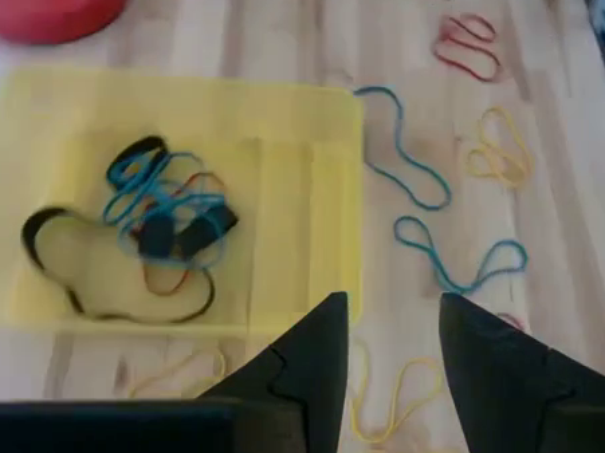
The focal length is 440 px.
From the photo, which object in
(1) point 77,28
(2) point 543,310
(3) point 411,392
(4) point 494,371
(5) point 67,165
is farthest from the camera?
(1) point 77,28

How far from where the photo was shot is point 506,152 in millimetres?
391

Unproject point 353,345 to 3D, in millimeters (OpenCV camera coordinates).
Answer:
(39, 88, 320)

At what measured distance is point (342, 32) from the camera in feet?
1.453

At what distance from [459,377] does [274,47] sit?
40.7 cm

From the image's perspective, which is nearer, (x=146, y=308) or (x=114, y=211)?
(x=146, y=308)

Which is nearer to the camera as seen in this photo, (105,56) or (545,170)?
(545,170)

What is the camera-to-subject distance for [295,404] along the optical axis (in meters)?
0.056

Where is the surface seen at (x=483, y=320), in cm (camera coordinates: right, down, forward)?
(3.6, 1.9, 8.3)

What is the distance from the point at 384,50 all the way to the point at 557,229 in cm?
24.3

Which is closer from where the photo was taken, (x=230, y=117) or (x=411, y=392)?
(x=411, y=392)

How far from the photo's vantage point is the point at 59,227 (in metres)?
0.352

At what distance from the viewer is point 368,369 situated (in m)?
0.313

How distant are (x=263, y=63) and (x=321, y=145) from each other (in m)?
0.106

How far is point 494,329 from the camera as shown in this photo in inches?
3.12

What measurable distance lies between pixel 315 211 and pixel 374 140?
0.298ft

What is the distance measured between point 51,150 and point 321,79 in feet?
0.775

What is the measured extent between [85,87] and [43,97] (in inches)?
1.22

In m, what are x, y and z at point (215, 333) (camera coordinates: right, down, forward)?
(-0.062, 0.077, 0.322)

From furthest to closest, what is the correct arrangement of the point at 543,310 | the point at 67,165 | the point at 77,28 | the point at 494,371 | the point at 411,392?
the point at 77,28, the point at 67,165, the point at 543,310, the point at 411,392, the point at 494,371

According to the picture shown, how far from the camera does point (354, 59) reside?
43.0 centimetres

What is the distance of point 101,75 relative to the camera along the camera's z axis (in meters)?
0.337

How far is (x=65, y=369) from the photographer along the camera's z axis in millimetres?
313
